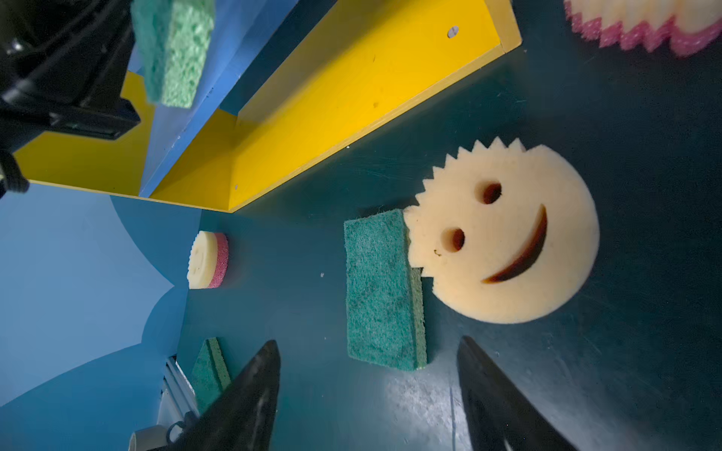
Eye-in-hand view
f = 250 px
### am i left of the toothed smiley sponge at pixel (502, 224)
yes

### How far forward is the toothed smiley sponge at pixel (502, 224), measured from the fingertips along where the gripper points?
6.1 centimetres

